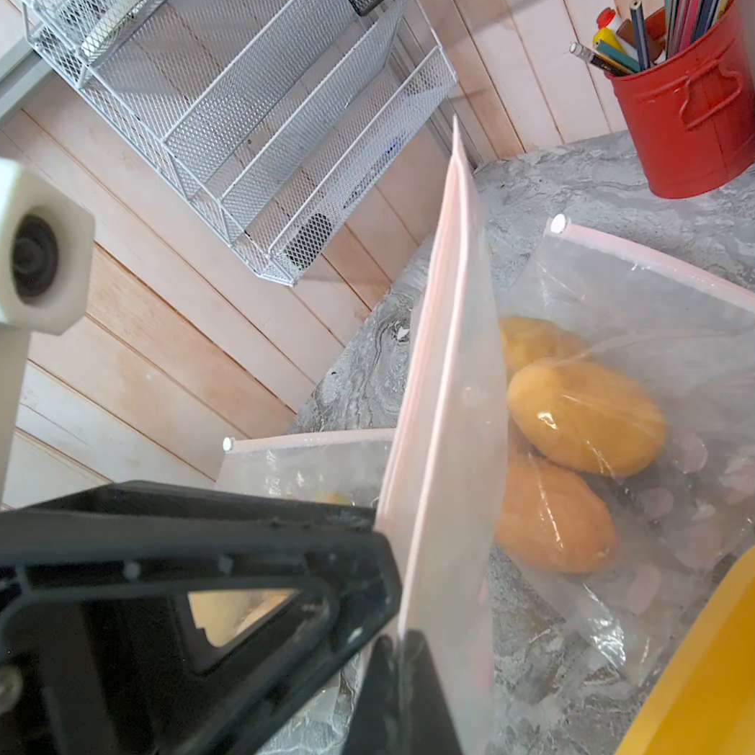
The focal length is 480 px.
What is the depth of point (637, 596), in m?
0.28
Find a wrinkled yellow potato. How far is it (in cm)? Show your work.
Location: (586, 415)
Endpoints: (565, 466), (604, 367)
Apparent size = sqrt((604 - 565)^2 + (466 - 367)^2) = 106 px
Real size ≈ 6.0 cm
Distance from the camera = focal length * real size / apparent size = 480 * 6.0 / 106 = 27.2 cm
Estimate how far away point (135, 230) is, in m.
0.57
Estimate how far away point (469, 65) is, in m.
0.66
